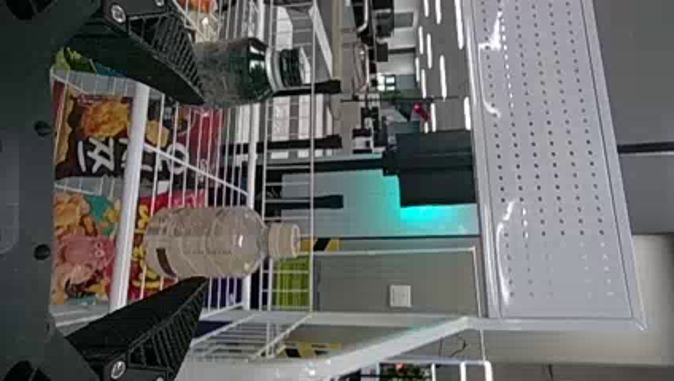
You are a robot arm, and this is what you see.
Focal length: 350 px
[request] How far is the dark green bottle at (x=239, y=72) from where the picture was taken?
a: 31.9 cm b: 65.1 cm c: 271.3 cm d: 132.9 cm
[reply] a
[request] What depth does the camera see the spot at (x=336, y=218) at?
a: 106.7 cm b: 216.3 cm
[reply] b
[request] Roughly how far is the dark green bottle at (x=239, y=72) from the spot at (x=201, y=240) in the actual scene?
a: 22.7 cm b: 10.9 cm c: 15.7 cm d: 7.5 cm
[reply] c
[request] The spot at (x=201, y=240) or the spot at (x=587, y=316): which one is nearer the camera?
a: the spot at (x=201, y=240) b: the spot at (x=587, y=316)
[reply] a
